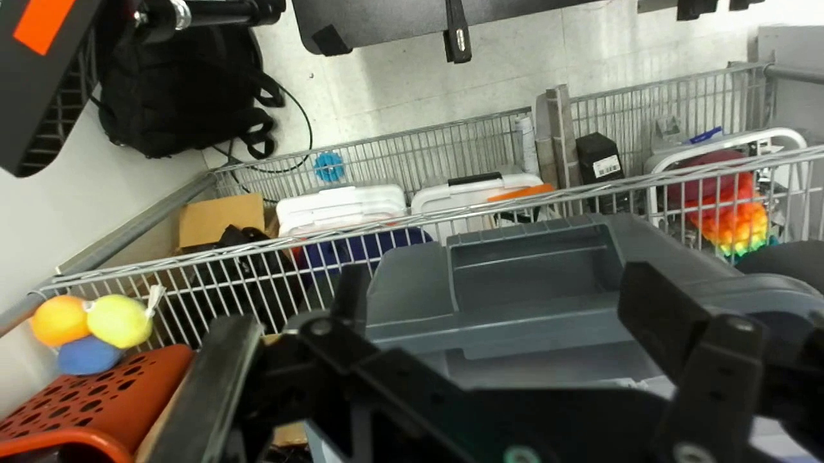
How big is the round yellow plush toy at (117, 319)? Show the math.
Real size: about 8.7 cm
Opposite edges: (90, 307), (150, 334)
Size in the image = sqrt((150 - 90)^2 + (334 - 307)^2) = 66 px
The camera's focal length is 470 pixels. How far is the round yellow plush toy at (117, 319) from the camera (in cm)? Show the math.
Depth = focal length * real size / size in the image = 470 * 8.7 / 66 = 62.0 cm
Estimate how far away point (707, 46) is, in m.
1.11
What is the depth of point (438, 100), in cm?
120.0
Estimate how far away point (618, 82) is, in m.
1.15
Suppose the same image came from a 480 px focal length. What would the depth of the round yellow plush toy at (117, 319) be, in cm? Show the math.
Depth = focal length * real size / size in the image = 480 * 8.7 / 66 = 63.3 cm
